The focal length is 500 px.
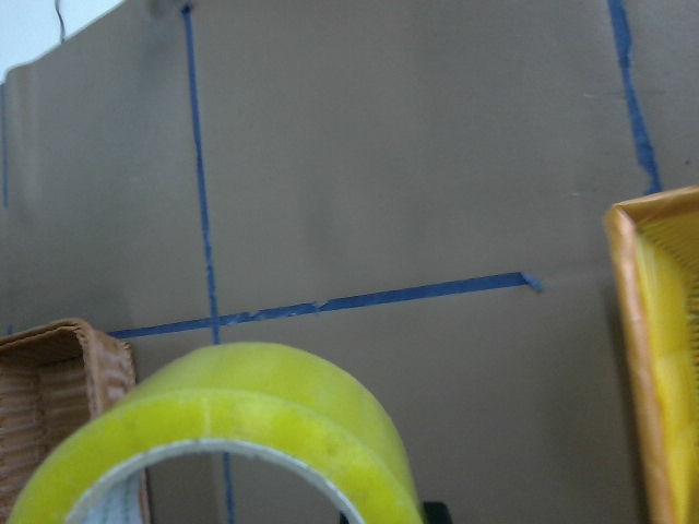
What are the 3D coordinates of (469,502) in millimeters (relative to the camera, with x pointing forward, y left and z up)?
(374, -88, -180)

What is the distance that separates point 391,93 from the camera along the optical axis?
429 millimetres

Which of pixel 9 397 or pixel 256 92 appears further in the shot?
pixel 9 397

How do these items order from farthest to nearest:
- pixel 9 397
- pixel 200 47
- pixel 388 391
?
pixel 9 397, pixel 200 47, pixel 388 391

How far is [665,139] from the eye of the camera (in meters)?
0.325

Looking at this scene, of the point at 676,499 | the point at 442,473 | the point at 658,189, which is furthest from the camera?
the point at 442,473

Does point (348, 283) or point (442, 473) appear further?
point (348, 283)

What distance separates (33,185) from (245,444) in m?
0.750

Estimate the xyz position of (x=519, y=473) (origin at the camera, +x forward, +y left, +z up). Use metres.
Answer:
(0.358, -0.120, -0.151)

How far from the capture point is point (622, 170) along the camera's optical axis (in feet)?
1.106

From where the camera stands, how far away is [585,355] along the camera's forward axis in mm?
341

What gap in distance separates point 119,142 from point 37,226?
0.649 feet

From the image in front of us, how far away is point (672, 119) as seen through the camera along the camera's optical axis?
324 millimetres

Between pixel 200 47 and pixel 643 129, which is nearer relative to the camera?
pixel 643 129

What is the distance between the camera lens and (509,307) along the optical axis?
0.369m

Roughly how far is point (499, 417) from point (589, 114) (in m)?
0.224

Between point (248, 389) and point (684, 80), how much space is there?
34.7 cm

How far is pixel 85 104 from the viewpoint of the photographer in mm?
655

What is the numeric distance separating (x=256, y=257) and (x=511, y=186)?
249 mm

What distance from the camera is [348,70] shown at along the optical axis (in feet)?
1.484

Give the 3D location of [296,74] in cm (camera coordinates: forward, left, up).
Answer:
(48.2, 5.2, 17.7)

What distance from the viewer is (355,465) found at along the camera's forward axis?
11.0cm

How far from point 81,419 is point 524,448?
519 mm
